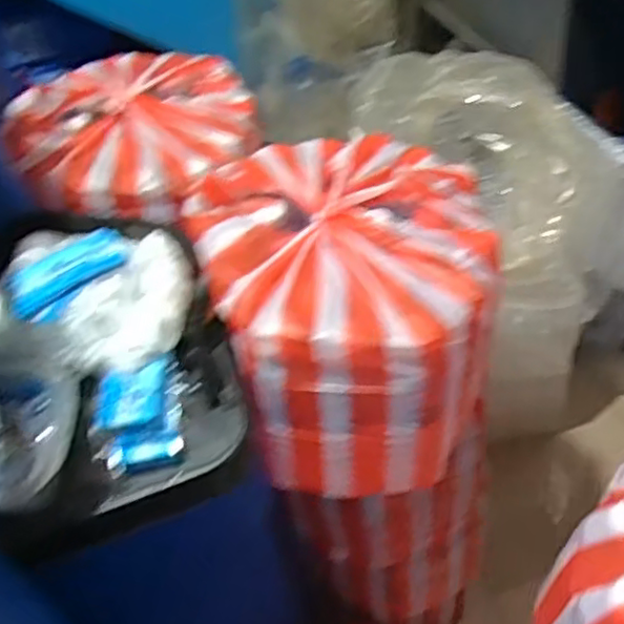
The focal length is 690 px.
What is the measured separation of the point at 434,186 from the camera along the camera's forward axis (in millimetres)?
663

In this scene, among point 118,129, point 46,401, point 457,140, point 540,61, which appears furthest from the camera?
point 457,140

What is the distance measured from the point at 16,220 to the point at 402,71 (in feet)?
2.757

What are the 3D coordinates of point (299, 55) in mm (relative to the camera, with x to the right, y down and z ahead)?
(-30, -646, 1722)

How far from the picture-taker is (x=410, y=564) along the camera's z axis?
89.8 cm

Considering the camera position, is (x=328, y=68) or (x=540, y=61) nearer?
(x=540, y=61)

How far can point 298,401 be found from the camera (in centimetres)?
63.4

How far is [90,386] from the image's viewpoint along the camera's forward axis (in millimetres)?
607

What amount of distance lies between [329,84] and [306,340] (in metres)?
1.333

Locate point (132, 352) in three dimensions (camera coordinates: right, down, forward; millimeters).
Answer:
(-153, 34, 595)

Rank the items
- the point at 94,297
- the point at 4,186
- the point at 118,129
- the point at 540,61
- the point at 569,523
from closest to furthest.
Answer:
the point at 94,297, the point at 4,186, the point at 118,129, the point at 540,61, the point at 569,523

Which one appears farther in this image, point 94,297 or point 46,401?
point 94,297

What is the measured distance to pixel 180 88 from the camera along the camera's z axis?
90.5 cm

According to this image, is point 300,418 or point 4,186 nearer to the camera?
point 300,418

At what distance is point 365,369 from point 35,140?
51.5 centimetres

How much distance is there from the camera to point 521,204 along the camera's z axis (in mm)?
1212

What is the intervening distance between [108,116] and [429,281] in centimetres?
45.6

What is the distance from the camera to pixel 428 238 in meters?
0.636

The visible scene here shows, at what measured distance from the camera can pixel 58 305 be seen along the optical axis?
59.1 cm

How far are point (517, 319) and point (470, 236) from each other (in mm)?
604

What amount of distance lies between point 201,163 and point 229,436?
351 millimetres

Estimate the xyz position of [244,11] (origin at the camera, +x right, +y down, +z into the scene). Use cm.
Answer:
(-16.2, -72.4, 165.2)

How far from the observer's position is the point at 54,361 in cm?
57.9
